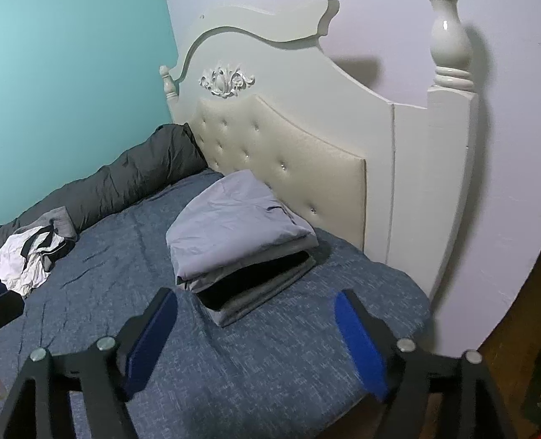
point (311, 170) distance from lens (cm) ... 58.5
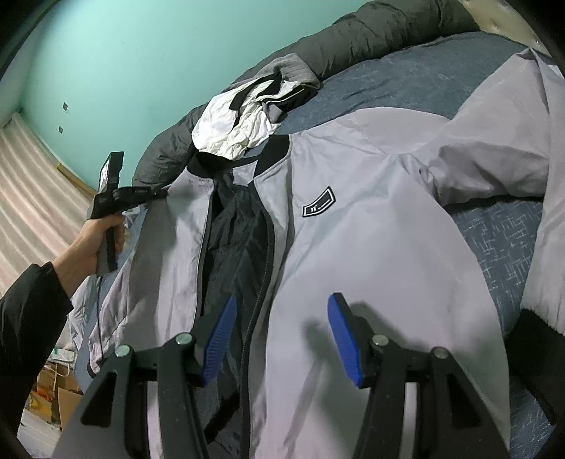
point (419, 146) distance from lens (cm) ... 18.4
